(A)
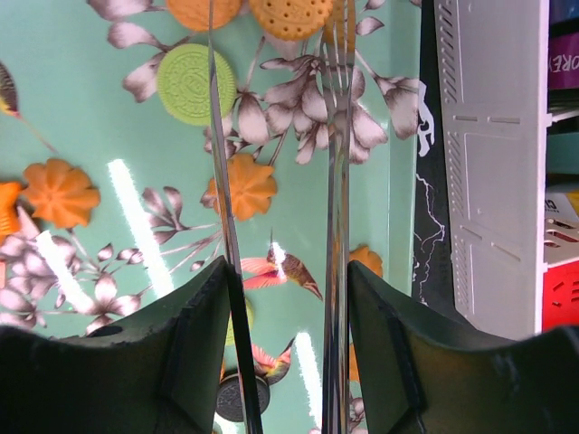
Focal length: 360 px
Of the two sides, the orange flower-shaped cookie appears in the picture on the left.
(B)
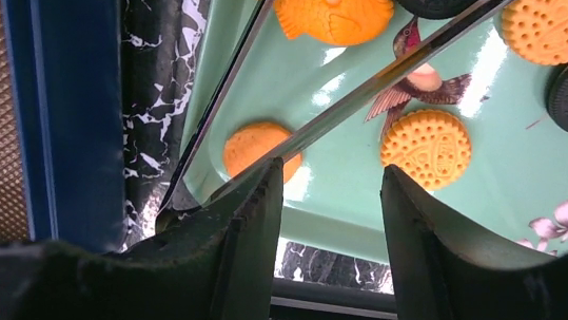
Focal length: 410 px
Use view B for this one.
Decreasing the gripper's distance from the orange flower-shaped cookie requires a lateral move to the right.
